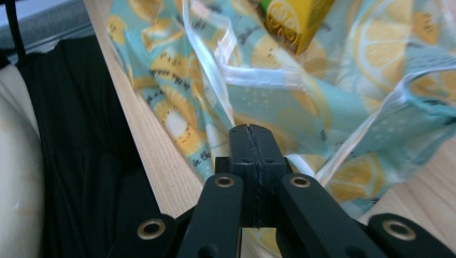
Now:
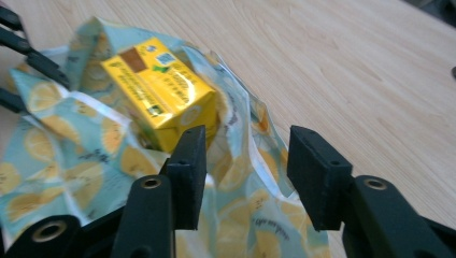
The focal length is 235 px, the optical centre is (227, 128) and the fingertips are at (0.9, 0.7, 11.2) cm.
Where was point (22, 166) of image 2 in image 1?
[128, 21]
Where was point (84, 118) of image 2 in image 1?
out of view
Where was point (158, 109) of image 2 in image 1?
out of view
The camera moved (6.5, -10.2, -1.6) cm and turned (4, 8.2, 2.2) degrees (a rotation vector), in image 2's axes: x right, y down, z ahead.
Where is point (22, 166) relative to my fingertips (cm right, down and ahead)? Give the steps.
In image 1: (128, 21)
Lens distortion: small
Corrected for the turn = (128, 21) rotated by (-4, -8.2, -2.2) degrees = (85, 38)
Shift in y = 38 − 166 = -128 px
Pixels from centre = 38 − 128 = -90 px
Depth = (focal length × move down − pixels from centre × move ahead) ÷ shift = (235 × (-10.2) − (-90) × (-1.6)) ÷ (-128) = (-2397 − 144) ÷ (-128) = -2541 ÷ (-128) = 19.9 cm
Right of the camera ≈ -17.6 cm
Down from the camera ≈ 3.2 cm
Offset = (right, down, depth) − fingertips = (-17.6, 3.2, 19.9) − (0.9, 0.7, 11.2) = (-18.5, 2.5, 8.7) cm
Between the fingers? no
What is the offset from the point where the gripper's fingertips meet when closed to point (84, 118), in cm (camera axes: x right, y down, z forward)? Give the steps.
In image 1: out of view, so can't triangulate
Estimated depth ≈ 19.1 cm
Right of the camera ≈ -11.8 cm
Down from the camera ≈ -0.8 cm
Offset = (right, down, depth) − fingertips = (-11.8, -0.8, 19.1) − (0.9, 0.7, 11.2) = (-12.7, -1.5, 7.9) cm
Between the fingers? no
